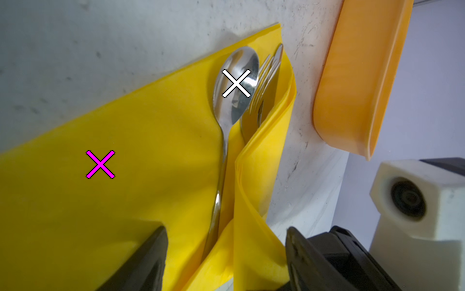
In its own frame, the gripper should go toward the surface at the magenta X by 5.2 cm left and 5.0 cm up.
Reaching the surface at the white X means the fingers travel 0.6 cm right, 7.4 cm up and 3.7 cm forward.
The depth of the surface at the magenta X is 6.8 cm.
